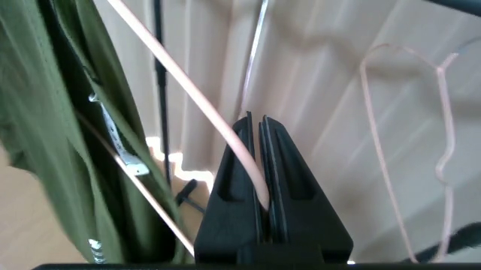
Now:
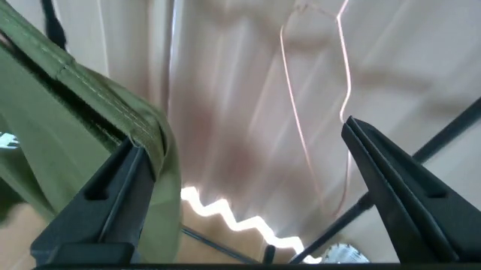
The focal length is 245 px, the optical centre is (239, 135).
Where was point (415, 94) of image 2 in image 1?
out of view
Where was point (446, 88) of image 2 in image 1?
out of view
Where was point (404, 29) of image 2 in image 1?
out of view
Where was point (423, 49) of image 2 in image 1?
out of view
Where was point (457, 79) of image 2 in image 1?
out of view
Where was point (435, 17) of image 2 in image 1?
out of view
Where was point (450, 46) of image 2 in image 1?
out of view
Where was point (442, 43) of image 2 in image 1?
out of view
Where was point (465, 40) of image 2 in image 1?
out of view
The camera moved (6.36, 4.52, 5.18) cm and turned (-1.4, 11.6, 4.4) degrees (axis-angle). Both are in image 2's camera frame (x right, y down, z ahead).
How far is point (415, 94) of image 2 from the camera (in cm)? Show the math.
In image 1: out of view, so can't triangulate
Estimated depth ≈ 52.2 cm
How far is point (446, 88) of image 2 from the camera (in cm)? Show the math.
In image 1: out of view, so can't triangulate
Estimated depth ≈ 49.9 cm
